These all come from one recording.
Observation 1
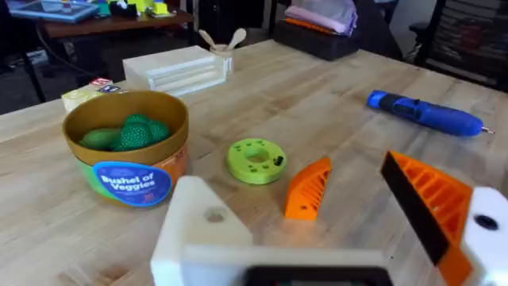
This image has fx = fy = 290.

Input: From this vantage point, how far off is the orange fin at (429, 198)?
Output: 13.2 centimeters
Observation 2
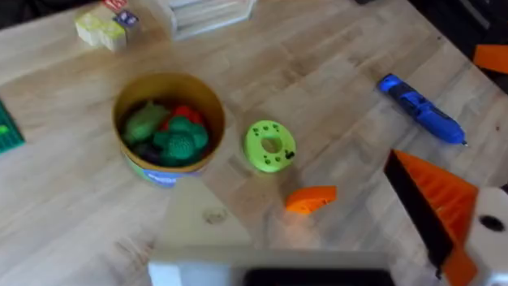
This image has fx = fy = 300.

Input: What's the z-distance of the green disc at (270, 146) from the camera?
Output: 49.9 centimeters
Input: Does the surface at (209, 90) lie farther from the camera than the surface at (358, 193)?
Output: no
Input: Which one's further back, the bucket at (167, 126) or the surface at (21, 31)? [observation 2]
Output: the surface at (21, 31)
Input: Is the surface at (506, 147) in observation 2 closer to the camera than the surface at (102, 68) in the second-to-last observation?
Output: yes
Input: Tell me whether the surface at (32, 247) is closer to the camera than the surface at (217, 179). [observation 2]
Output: yes
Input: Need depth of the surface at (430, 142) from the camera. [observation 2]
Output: 63.7 centimeters
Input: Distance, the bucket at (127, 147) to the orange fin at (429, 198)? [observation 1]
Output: 27.1 centimeters
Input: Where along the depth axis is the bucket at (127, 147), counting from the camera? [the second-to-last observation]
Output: 30.1 centimeters
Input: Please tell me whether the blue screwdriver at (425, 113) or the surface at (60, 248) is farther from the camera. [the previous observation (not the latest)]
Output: the blue screwdriver at (425, 113)
